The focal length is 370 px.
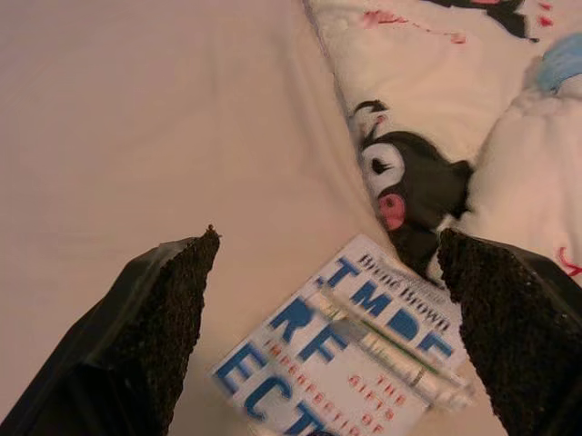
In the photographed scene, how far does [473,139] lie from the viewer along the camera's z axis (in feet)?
1.246

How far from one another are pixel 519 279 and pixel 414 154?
326mm

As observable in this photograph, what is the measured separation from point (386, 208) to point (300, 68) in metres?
0.259

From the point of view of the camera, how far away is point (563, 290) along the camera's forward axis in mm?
67

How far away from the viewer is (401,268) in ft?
1.132

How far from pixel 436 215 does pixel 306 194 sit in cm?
13.5

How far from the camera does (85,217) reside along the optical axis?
1.196 feet

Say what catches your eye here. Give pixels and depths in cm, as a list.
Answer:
- book (351, 363): 29.9 cm

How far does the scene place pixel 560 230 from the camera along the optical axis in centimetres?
29.4

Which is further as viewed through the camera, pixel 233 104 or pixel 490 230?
pixel 233 104

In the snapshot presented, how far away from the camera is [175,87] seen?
47.8 cm

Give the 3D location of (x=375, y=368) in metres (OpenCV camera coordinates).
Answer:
(0.069, 0.125, 0.298)

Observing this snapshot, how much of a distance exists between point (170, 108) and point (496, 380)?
45.7 centimetres

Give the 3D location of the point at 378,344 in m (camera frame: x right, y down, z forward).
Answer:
(0.074, 0.109, 0.307)

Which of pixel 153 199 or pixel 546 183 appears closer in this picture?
pixel 546 183

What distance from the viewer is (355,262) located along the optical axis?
35.2cm

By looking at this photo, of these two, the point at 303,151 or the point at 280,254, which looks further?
the point at 303,151

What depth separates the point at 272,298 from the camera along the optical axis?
33.3cm
